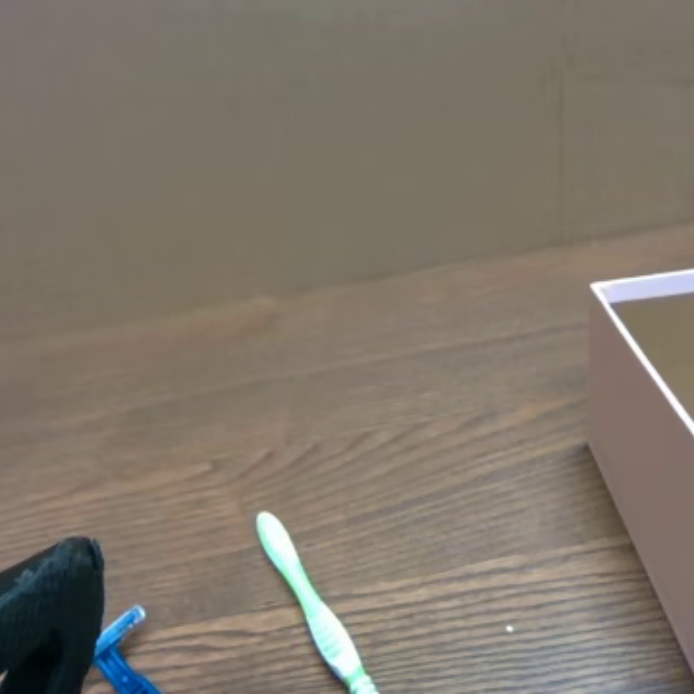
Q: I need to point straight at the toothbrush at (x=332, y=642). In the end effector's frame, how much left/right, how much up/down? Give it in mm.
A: left: 34 mm, down: 155 mm
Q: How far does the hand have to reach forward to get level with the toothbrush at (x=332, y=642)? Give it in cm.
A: 11.0 cm
